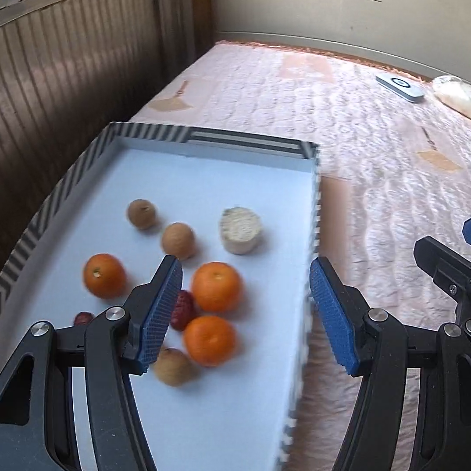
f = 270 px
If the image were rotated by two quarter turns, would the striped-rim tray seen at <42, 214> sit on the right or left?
right

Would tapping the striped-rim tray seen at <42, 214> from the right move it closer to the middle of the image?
no

